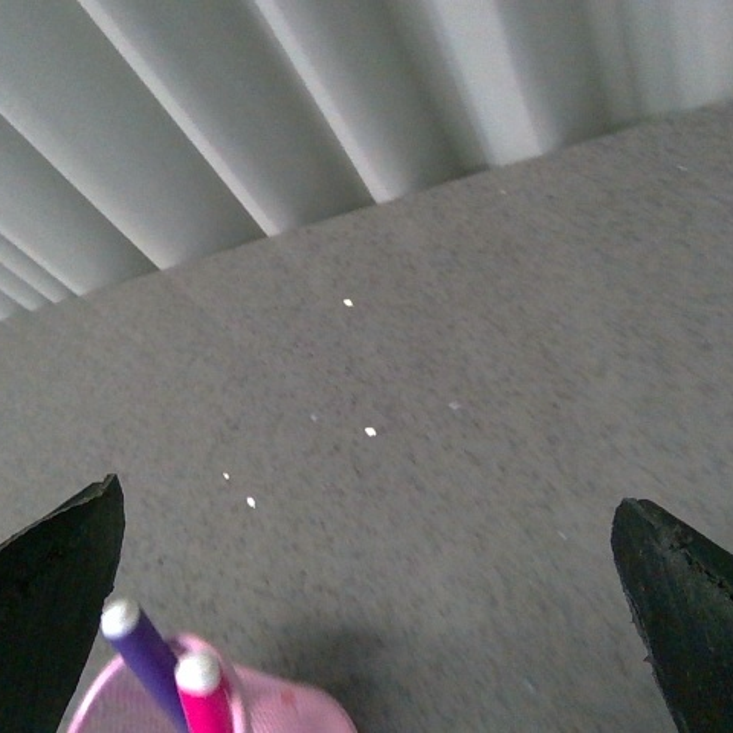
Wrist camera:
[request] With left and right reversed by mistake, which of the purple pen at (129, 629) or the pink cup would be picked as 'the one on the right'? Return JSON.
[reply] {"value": "the purple pen"}
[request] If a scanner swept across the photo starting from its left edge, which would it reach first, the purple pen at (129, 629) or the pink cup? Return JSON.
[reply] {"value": "the purple pen"}
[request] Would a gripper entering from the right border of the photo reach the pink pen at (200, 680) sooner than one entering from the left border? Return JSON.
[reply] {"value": "no"}
